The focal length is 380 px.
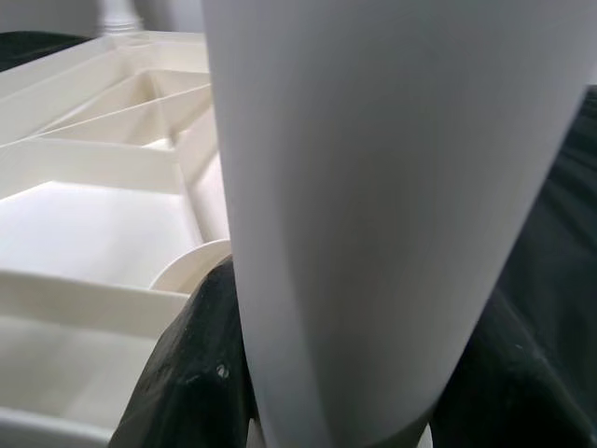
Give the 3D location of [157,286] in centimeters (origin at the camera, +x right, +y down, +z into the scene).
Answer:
(-6.0, 2.9, 15.9)

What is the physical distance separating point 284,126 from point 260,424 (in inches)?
2.01

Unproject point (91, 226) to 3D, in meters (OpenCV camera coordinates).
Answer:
(-0.117, 0.004, 0.211)

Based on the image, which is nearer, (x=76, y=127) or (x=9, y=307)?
(x=9, y=307)

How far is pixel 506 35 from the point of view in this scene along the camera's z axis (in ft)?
0.132

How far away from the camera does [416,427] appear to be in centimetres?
6.1

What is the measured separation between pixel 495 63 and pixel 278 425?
61 mm

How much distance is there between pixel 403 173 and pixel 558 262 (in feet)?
0.630

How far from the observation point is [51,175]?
0.244 m

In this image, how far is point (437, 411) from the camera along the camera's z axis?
62 millimetres

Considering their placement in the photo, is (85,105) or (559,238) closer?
(559,238)

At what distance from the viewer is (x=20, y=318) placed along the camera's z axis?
6.11 inches

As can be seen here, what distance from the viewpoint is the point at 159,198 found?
0.233 meters

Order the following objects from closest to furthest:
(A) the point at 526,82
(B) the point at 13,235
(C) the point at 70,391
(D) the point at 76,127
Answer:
(A) the point at 526,82
(C) the point at 70,391
(B) the point at 13,235
(D) the point at 76,127

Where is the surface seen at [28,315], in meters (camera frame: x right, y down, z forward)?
(-0.113, 0.041, 0.156)

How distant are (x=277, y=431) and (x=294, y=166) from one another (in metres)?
0.045

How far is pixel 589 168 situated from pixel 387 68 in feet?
0.978

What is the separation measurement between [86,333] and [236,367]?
4.82 inches

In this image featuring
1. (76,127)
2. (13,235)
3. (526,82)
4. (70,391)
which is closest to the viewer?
(526,82)

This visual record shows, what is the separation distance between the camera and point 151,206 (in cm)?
22.6

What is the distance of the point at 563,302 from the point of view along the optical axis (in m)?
0.173

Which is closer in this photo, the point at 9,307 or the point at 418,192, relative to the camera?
the point at 418,192

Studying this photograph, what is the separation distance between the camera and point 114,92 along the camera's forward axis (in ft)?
1.167
